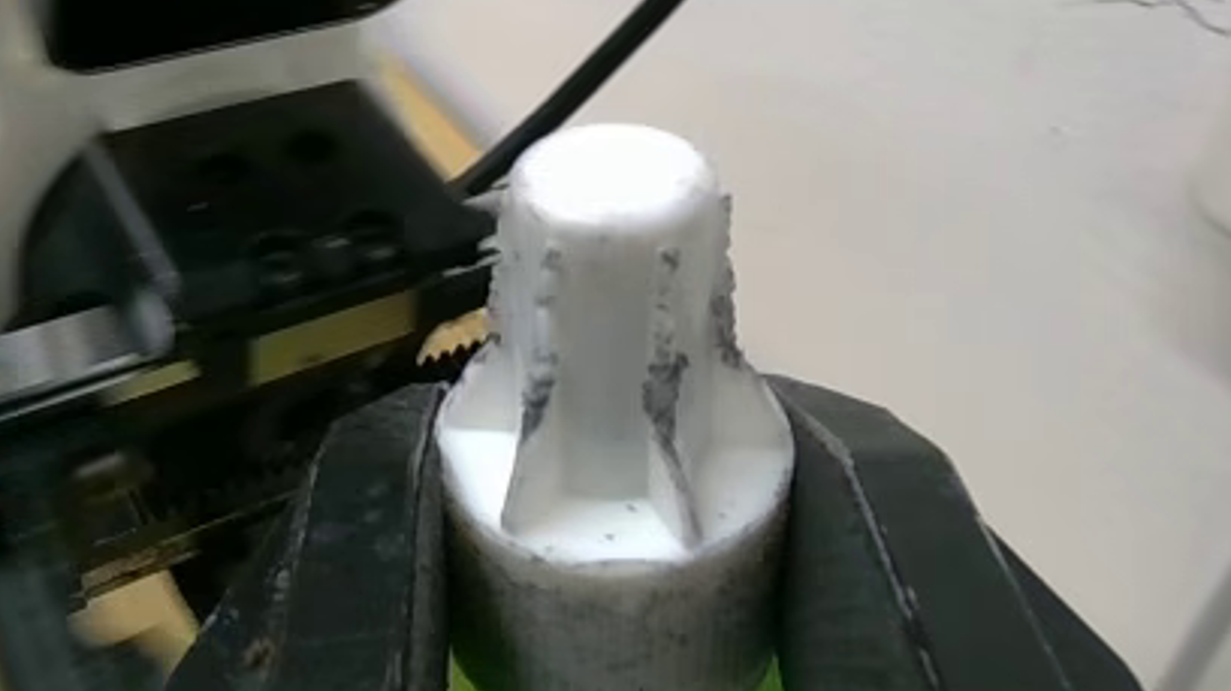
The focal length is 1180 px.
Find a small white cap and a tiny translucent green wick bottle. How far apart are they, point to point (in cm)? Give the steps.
Small white cap: at (617, 454), depth: about 7.8 cm
Tiny translucent green wick bottle: at (653, 598), depth: about 7.6 cm
Offset across the image: about 0.9 cm
Depth offset = 7.8 - 7.6 = 0.2 cm
Straight-line distance = sqrt(offset across the image^2 + depth offset^2) = sqrt(0.9^2 + 0.2^2) = 0.9 cm
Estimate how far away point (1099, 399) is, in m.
0.311
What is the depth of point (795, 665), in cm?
8.2
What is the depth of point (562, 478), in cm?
7.9
